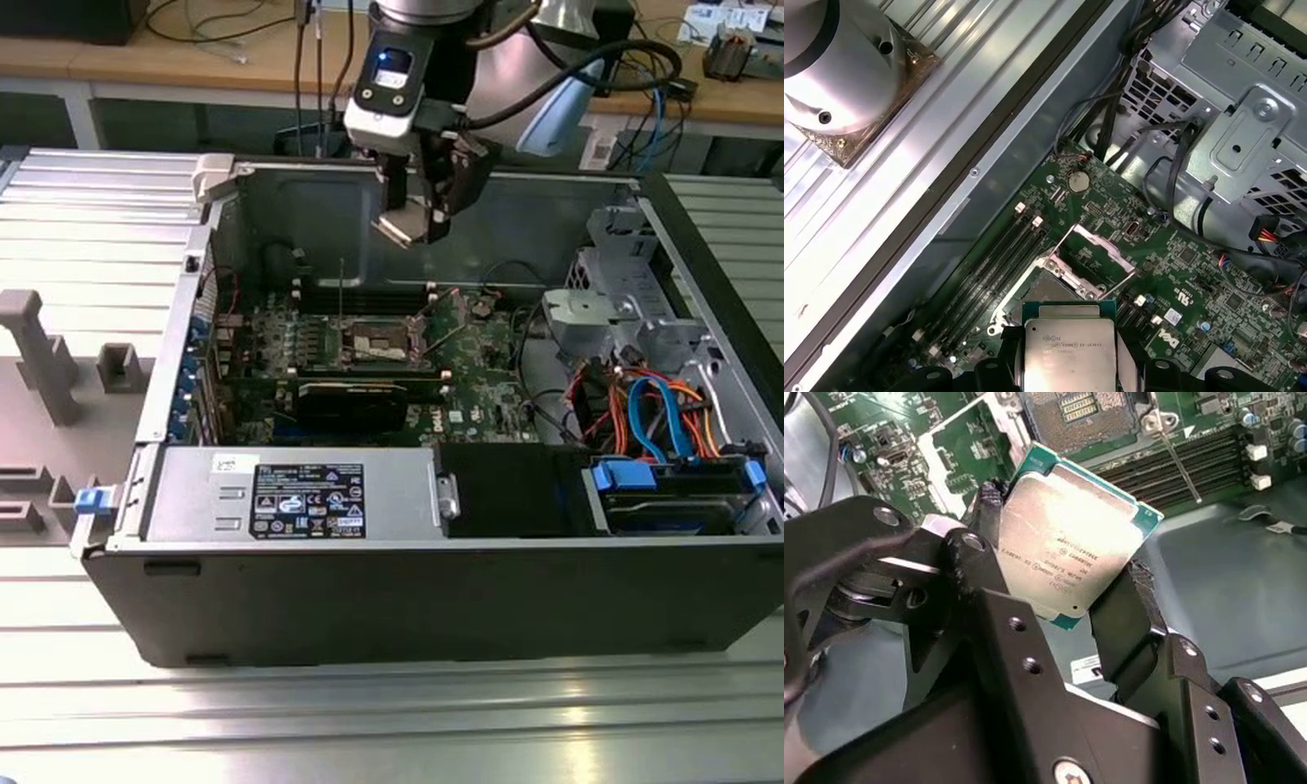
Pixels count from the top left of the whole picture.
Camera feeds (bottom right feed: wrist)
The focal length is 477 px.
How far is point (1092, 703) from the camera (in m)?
0.089
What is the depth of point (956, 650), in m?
0.092
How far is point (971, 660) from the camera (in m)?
0.087
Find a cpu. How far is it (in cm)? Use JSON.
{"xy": [1073, 541], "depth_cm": 14.4}
